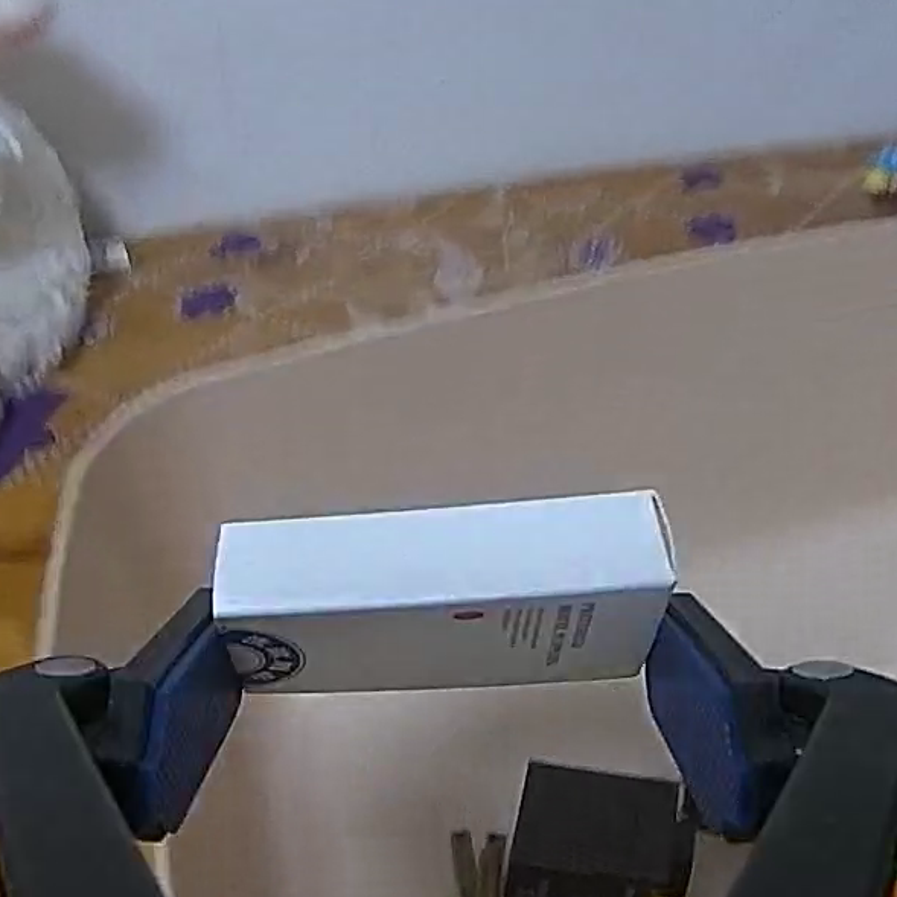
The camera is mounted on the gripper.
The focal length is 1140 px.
- Does the beige plastic bin @ 768,355 need to move down or up in the image so that it reaches the long white box @ 437,606?
= down
- In comparison with the long white box @ 437,606, is the beige plastic bin @ 768,355 positioned left or right in the photo?
= right
- With respect to the beige plastic bin @ 768,355, where is the long white box @ 437,606 in depth from the camera: farther or closer?
= closer
